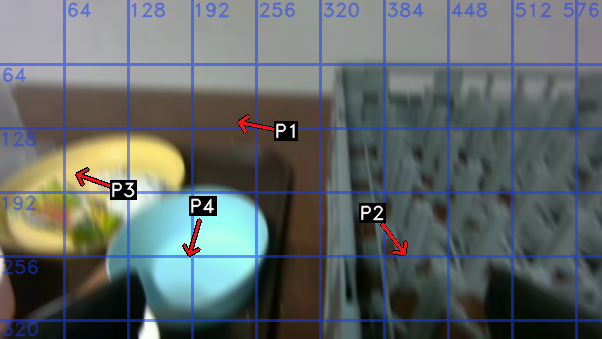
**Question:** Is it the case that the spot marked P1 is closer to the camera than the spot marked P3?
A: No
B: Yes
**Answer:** A: No

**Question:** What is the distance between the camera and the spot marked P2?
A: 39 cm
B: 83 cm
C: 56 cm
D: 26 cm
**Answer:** D: 26 cm

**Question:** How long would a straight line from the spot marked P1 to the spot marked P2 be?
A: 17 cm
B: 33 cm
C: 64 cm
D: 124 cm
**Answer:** B: 33 cm

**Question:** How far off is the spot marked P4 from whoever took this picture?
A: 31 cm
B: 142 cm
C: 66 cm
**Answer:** A: 31 cm

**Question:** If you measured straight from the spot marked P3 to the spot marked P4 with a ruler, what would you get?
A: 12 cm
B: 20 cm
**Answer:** B: 20 cm

